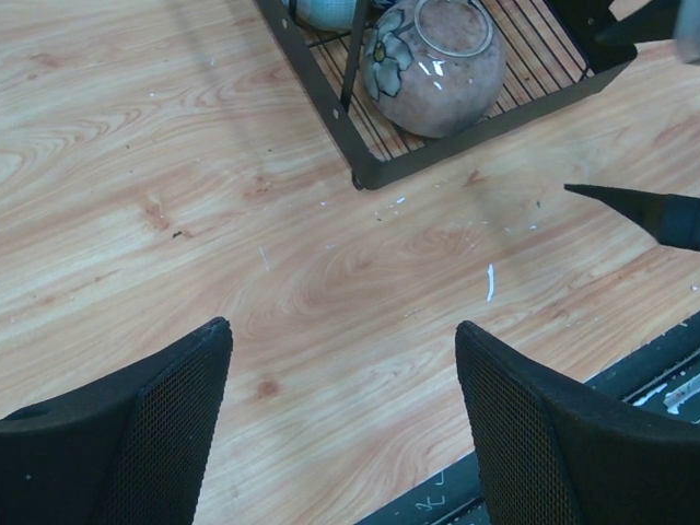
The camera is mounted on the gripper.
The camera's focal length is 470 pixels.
Say whether pixel (388,86) sits closer to the lens than pixel (698,132) does. Reply YES or NO. YES
For this image, is pixel (689,406) less than 20 centimetres away from the camera? Reply YES or NO. NO
Estimate, in the real 3D scene, the distance from pixel (689,406) to pixel (673,431). Give it in cm. Roughly is fine. Say it as you would aloud. Forty-three centimetres
